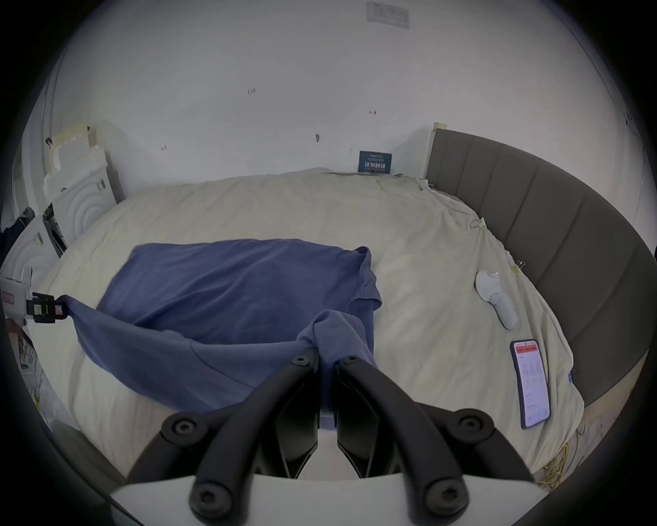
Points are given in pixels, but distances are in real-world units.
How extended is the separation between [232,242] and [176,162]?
1.042 m

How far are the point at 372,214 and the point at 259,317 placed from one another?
1.311ft

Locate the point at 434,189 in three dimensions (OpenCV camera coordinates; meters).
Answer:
(0.459, -0.319, 0.725)

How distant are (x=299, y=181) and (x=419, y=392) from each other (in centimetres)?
79.7

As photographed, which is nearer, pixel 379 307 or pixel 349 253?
pixel 379 307

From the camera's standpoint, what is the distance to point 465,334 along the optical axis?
0.831ft

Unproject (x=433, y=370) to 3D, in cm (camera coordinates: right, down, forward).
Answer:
(14.6, 14.9, 21.8)

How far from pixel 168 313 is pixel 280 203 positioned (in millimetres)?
443

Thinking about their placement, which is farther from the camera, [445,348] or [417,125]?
[417,125]

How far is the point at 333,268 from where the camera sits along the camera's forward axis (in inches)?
13.52

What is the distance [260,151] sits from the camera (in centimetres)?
89.0

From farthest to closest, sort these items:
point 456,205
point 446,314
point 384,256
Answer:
point 456,205
point 384,256
point 446,314

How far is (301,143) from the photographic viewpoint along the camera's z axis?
877mm

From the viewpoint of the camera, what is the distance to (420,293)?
315mm

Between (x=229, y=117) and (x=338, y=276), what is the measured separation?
1.045 metres

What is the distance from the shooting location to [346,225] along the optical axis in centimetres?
47.5

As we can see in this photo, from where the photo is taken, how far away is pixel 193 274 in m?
0.331

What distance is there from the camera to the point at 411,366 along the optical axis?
22.6cm

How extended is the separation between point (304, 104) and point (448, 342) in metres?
1.076

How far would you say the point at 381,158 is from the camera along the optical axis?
926 millimetres

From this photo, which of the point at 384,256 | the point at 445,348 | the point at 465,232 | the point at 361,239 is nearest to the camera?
the point at 445,348

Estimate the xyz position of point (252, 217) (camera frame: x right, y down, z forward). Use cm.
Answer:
(-21.3, -12.8, 50.7)

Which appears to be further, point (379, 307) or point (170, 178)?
point (170, 178)
